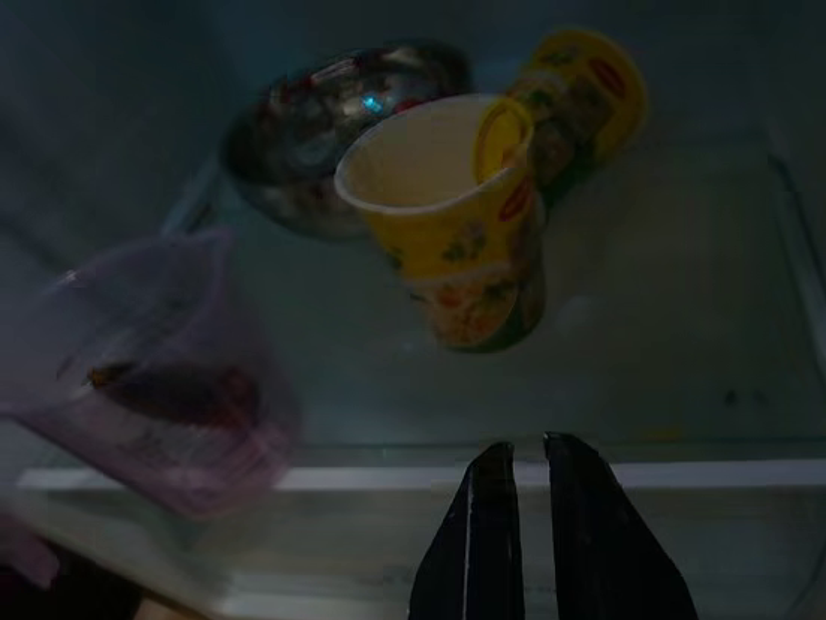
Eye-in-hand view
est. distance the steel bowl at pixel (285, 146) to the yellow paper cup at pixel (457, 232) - 22.8 centimetres
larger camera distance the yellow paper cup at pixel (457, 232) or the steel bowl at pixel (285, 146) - The steel bowl
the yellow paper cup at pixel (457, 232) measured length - 12.3 centimetres
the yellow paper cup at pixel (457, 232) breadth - 7.7 centimetres
